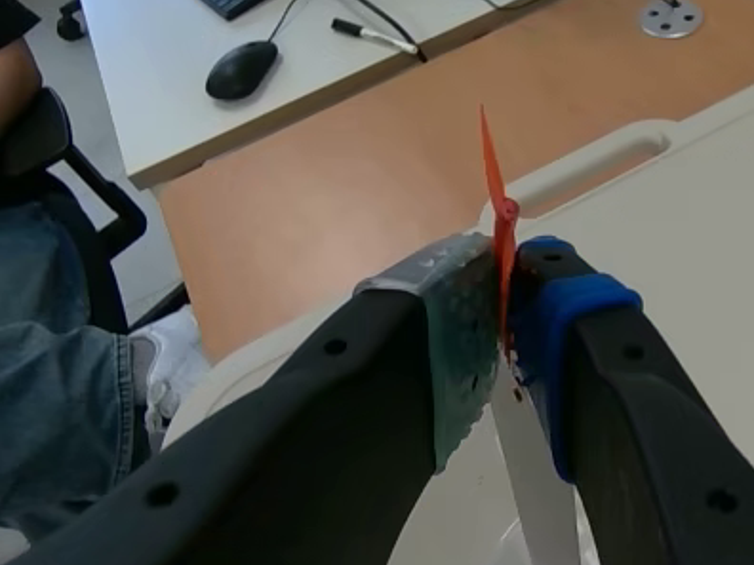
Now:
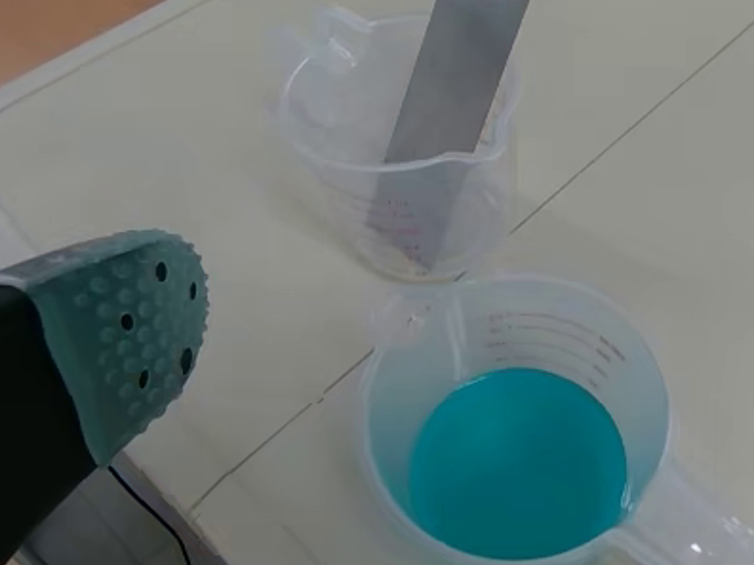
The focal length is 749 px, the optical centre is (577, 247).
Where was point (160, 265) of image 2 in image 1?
on the gripper
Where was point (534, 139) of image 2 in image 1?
out of view
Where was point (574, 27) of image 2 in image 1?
out of view
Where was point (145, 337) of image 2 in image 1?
on the gripper
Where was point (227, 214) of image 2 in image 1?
out of view
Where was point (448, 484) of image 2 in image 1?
out of view
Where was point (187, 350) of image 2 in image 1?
on the gripper
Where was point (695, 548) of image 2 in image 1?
out of view
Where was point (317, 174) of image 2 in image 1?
out of view
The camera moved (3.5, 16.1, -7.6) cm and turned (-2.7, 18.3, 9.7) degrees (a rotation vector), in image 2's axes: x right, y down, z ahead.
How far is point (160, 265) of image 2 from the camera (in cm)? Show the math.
Same point in image 1: it moves with the camera, so can't triangulate
Depth by eye ≈ 9.9 cm
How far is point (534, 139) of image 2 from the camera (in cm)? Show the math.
Same point in image 1: out of view, so can't triangulate
Depth by eye ≈ 39.7 cm
